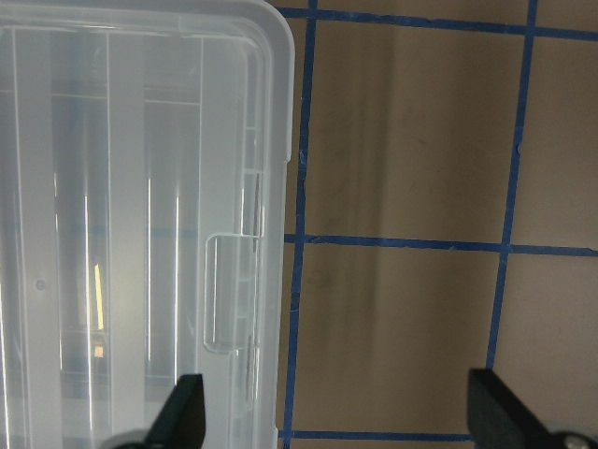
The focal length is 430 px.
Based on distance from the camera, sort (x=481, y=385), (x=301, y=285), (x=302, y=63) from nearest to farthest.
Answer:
(x=481, y=385), (x=302, y=63), (x=301, y=285)

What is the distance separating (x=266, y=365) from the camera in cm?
33.0

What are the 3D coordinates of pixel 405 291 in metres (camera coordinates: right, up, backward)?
(0.121, -0.077, -0.503)

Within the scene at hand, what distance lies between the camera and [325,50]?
46.0 cm

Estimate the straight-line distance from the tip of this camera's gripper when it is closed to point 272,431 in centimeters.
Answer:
20.1

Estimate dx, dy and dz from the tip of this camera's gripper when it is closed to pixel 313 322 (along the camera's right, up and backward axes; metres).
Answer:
(0.003, -0.056, -0.344)

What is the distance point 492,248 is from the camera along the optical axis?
1.639 ft

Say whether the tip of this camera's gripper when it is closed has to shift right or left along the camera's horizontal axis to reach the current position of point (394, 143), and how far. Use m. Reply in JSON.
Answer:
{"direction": "right", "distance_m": 0.091}

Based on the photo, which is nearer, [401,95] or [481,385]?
[481,385]

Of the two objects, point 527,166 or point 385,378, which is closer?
point 527,166

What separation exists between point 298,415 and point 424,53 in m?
0.437

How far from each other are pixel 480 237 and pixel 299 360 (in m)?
0.253

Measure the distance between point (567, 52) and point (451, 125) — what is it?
5.81 inches

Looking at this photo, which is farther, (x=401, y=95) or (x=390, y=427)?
(x=390, y=427)

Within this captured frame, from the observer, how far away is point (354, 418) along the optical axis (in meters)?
0.525

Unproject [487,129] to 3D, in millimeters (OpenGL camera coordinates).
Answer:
(205, 105, -479)

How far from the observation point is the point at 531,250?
1.646 ft

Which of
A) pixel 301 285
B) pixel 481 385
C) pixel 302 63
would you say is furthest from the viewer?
pixel 301 285

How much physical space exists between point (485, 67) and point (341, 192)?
205 mm

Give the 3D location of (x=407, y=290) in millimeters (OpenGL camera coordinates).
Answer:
(124, -76, -503)

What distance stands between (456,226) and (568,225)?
0.132 meters

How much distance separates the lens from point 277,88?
0.981 feet

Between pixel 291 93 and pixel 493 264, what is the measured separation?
33.4 cm

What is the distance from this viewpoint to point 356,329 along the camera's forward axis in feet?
1.665

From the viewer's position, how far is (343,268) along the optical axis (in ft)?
1.628

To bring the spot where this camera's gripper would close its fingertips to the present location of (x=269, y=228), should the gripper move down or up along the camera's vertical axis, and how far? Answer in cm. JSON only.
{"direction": "up", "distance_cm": 5.5}

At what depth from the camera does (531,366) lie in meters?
0.523
